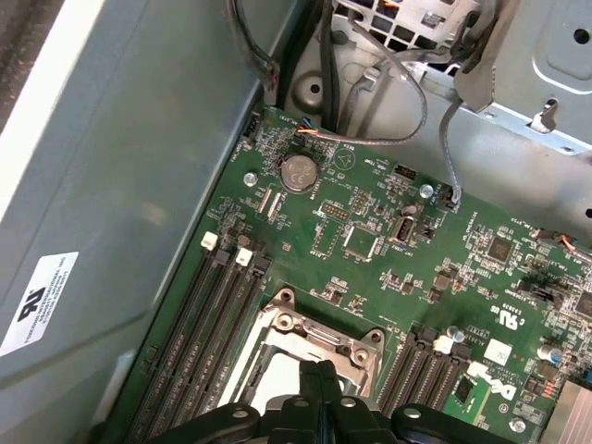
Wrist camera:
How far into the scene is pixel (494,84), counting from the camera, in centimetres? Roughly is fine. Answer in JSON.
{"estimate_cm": 13}
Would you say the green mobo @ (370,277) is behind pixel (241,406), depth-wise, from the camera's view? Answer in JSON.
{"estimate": true}
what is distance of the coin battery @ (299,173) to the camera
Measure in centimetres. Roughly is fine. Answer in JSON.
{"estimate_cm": 20}
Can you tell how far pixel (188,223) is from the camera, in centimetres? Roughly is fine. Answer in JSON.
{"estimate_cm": 20}
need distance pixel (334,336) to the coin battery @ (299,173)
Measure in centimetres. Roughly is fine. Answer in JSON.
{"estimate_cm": 9}
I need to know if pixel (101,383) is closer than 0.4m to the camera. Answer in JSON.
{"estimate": true}
